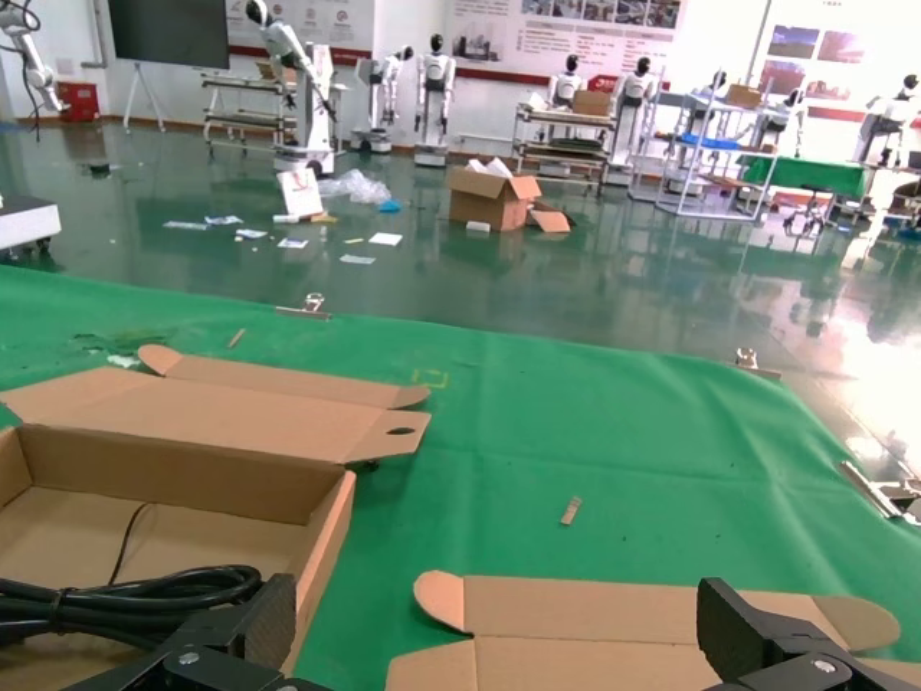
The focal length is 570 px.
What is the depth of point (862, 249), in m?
4.69
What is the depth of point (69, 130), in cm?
560.6
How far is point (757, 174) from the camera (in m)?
4.74
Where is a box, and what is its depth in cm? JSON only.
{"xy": [484, 197], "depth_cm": 414.5}
